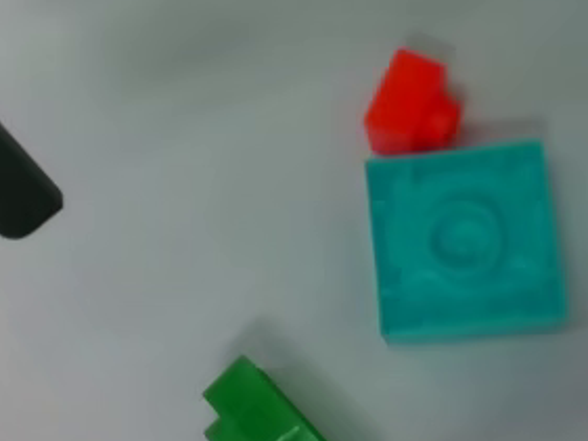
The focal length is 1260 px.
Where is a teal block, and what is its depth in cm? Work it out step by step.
Pixel: (467, 237)
Endpoints: (459, 148), (476, 338)
Size in pixels = √((476 - 459)² + (338 - 148)²) = 191 px
Actual size ≈ 3.3 cm
Depth = focal length · actual size / size in pixels = 1260 · 3.3 / 191 = 21.8 cm
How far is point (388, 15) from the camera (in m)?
0.24
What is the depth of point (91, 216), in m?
0.23
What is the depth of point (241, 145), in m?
0.24
